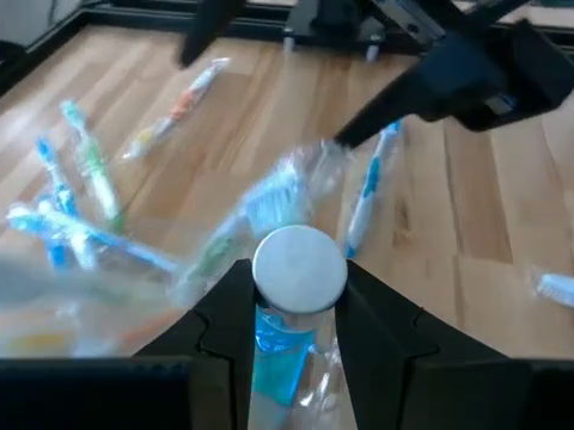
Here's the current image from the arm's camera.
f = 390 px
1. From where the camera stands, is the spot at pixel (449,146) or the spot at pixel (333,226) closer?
the spot at pixel (333,226)
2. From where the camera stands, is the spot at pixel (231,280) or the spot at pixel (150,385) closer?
the spot at pixel (150,385)
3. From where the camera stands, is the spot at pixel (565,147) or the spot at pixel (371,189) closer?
the spot at pixel (371,189)
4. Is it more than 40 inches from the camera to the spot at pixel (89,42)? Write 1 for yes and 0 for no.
0
